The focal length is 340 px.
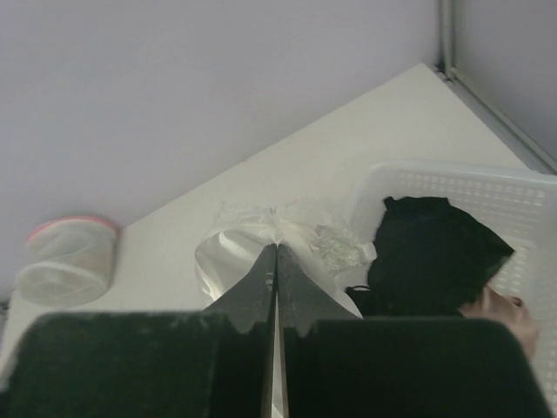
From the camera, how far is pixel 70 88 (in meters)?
0.511

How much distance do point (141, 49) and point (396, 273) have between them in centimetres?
47.7

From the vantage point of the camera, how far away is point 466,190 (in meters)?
0.417

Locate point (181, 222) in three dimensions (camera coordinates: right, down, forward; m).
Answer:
(-0.208, 0.019, 0.720)

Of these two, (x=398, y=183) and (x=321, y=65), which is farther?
(x=321, y=65)

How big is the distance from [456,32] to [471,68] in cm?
6.9

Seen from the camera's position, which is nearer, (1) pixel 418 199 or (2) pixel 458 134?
(1) pixel 418 199

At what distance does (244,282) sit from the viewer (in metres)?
0.100

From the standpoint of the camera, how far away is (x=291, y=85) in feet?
2.037

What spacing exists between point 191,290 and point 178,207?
0.201 meters

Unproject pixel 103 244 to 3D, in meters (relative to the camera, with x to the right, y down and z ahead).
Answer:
(-0.365, 0.063, 0.698)

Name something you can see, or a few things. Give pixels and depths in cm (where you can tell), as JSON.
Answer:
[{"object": "black garment", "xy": [432, 258], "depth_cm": 40.2}, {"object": "whitish padded bra", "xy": [261, 239]}, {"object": "firmer drum-shaped mesh bag", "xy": [67, 259]}, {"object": "white basket", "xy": [513, 197], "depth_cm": 39.1}]

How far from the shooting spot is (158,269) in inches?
26.95

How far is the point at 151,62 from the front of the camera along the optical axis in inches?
20.34

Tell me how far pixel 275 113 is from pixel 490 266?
45.0 centimetres

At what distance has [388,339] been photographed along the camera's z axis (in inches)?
1.26

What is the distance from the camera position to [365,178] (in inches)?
18.18

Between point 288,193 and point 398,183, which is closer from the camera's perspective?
point 398,183
